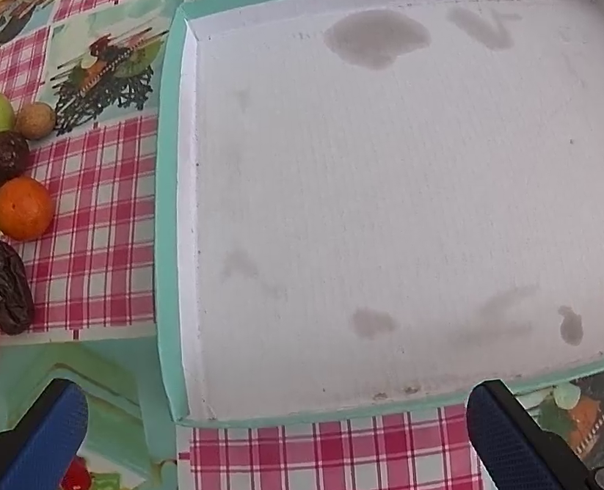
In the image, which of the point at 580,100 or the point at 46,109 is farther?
the point at 46,109

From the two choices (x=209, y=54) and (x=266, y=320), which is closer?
(x=266, y=320)

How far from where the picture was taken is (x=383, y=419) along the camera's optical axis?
0.17 metres

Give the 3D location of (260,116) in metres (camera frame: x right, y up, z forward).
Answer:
(-0.021, 0.066, 0.226)

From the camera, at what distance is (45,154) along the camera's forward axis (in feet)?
0.81

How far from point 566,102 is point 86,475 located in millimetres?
308

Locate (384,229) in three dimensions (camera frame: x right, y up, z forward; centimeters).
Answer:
(3.6, 0.7, 19.5)

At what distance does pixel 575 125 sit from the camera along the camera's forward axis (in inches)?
7.92

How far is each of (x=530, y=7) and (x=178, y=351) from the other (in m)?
0.28

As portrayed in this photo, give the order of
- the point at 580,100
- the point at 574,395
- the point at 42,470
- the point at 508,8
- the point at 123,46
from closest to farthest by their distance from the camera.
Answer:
the point at 42,470 → the point at 574,395 → the point at 580,100 → the point at 508,8 → the point at 123,46

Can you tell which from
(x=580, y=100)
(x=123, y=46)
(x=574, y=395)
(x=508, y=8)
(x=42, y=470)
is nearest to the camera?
(x=42, y=470)

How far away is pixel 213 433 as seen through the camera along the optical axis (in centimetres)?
17.5

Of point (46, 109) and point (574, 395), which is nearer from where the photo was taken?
point (574, 395)

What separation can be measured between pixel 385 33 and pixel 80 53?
211 millimetres

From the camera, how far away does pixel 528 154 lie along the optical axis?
19.9 centimetres

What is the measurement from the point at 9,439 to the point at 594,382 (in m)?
0.21

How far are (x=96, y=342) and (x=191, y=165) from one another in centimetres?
9.9

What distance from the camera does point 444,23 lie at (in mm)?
235

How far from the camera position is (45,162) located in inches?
9.58

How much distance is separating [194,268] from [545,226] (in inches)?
6.39

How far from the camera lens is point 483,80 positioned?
217mm

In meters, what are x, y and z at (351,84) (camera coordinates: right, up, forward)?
(0.026, 0.084, 0.226)

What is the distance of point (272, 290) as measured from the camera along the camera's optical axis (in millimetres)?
192
